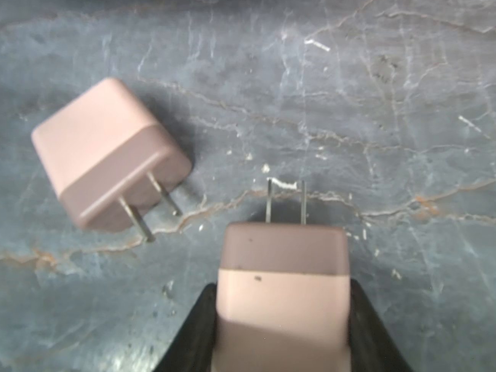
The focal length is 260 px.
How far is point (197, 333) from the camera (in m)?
0.07
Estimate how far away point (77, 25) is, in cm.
14.9
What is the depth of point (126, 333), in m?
0.10
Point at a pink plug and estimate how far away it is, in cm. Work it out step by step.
Pixel: (283, 259)
Edge pixels: (218, 278), (349, 278)
Size in pixels = 349 - 218 = 131 px
Real size ≈ 3.9 cm
Depth = focal length · real size / size in pixels = 260 · 3.9 / 131 = 7.7 cm
